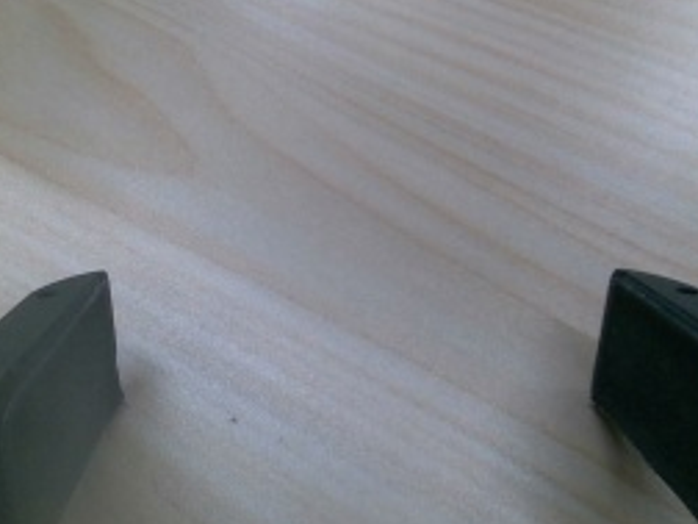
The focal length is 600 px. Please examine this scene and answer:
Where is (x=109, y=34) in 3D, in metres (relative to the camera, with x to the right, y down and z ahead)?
(-0.058, -0.055, 0.142)

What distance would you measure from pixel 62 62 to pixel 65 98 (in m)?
0.012

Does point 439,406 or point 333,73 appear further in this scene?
point 333,73

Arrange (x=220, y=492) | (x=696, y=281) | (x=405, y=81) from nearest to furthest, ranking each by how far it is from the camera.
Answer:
(x=220, y=492) < (x=696, y=281) < (x=405, y=81)

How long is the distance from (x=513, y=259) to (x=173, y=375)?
0.217ft

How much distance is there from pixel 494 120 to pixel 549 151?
13mm

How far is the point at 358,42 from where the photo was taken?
143mm

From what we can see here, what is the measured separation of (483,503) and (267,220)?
0.207ft

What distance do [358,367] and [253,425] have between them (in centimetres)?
2.0

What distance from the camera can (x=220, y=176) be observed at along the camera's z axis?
0.403ft

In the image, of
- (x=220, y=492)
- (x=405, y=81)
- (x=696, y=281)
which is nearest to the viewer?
(x=220, y=492)

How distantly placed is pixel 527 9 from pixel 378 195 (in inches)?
2.67

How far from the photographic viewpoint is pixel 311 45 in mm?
142

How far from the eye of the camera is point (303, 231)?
117 millimetres

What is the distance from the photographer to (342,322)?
0.108 meters

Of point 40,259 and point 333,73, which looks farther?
point 333,73

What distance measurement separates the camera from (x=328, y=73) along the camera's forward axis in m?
0.138

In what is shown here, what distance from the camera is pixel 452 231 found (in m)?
0.119

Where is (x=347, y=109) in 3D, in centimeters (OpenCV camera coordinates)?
(-0.1, -3.4, 13.3)

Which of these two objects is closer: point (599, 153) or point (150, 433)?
point (150, 433)

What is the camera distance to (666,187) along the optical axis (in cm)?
12.7

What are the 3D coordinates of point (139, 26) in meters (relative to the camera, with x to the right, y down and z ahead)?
(-0.051, -0.058, 0.143)

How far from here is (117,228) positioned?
0.378 ft
